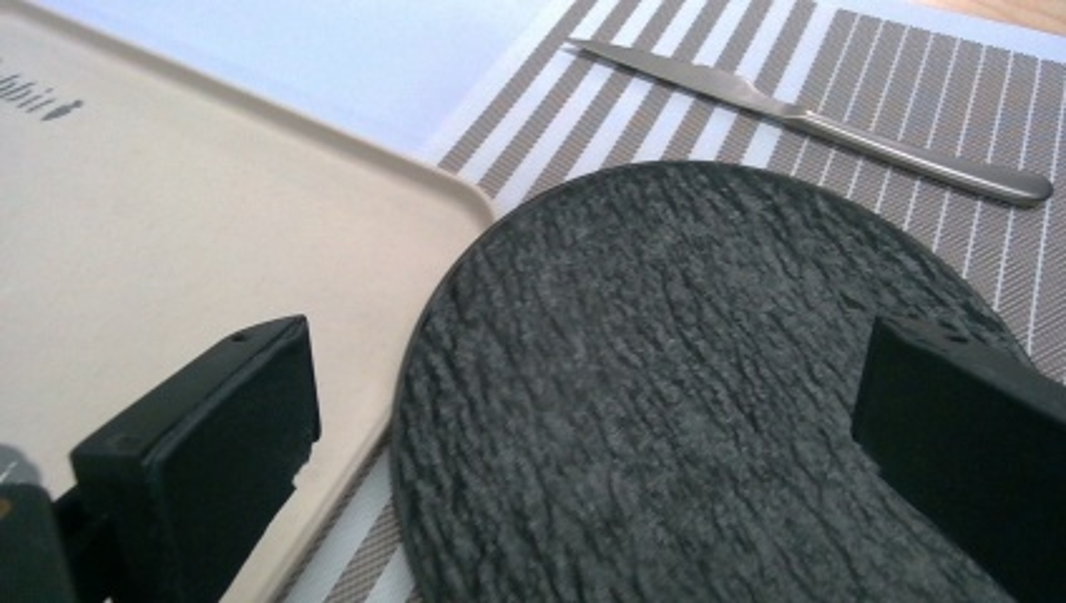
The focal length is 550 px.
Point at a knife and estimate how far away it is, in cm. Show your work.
Pixel: (803, 121)
Edges: (569, 40), (1047, 197)
Size in pixels = sqrt((1047 - 569)^2 + (197 - 40)^2) = 503 px
Physical size ≈ 23.1 cm
Distance = focal length * physical size / size in pixels = 550 * 23.1 / 503 = 25.3 cm
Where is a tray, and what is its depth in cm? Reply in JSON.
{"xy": [149, 227], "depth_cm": 24.4}
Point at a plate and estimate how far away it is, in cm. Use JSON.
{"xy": [654, 365], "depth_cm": 19.3}
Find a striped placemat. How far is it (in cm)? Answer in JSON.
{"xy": [906, 76], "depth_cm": 27.8}
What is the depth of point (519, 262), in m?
0.207
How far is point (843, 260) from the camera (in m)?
0.204
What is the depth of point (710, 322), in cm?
20.0
